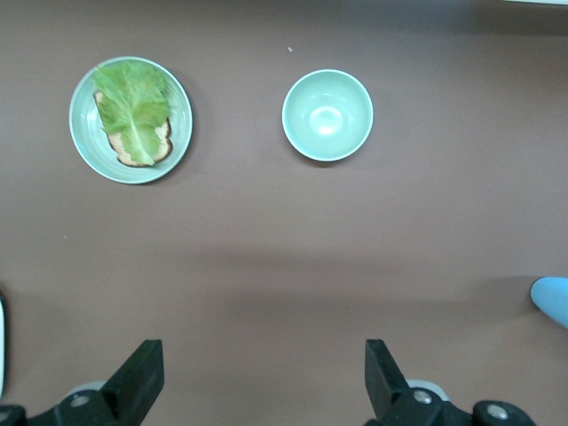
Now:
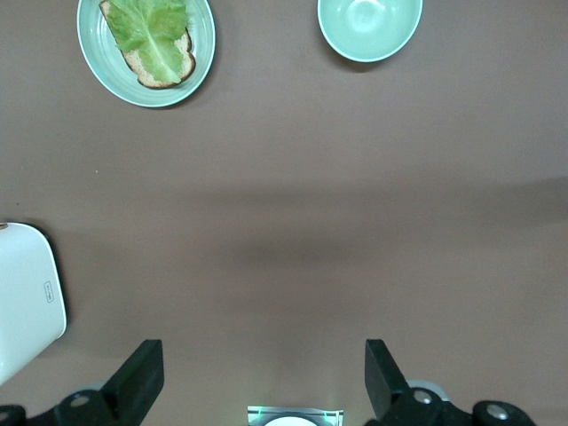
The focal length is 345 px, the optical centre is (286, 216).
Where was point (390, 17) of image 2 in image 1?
[347, 124]
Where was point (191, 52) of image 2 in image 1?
[169, 138]
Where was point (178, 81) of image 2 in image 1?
[152, 163]
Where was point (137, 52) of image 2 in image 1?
[119, 135]
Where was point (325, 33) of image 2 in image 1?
[288, 134]
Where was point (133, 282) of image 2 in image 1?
[83, 351]
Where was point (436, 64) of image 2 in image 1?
[388, 166]
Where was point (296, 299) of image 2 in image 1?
[249, 382]
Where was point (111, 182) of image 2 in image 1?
[78, 248]
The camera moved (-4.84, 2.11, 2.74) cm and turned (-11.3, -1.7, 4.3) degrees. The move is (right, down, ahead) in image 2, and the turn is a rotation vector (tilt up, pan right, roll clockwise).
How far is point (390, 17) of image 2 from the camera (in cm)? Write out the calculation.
Match in image 1: (347, 124)
Lens distortion: small
Corrected for the turn = (347, 124) rotated by (11.3, 1.7, -4.3) degrees = (352, 40)
Shift in x = 352 - 390 = -38 px
Pixels from centre = 352 - 286 = 66 px
Depth = (focal length * move right - pixels from centre * move ahead) / shift = (345 * (-4.84) - 66 * 2.74) / (-38) = (-1669.8 - 180.84) / (-38) = -1850.64 / (-38) = 48.7 cm
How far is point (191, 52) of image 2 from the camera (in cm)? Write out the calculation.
Match in image 1: (169, 138)
Lens distortion: small
Corrected for the turn = (169, 138) rotated by (11.3, 1.7, -4.3) degrees = (165, 73)
Shift in x = 165 - 191 = -26 px
Pixels from centre = 165 - 286 = -121 px
Depth = (focal length * move right - pixels from centre * move ahead) / shift = (345 * (-4.84) - (-121) * 2.74) / (-26) = (-1669.8 - (-331.54)) / (-26) = -1338.26 / (-26) = 51.5 cm
